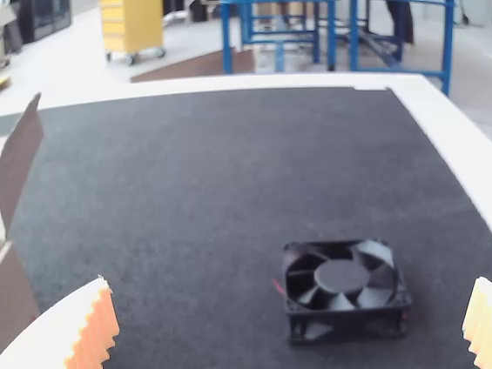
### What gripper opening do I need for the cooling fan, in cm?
9.2 cm.

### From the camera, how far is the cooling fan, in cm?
36.0 cm.

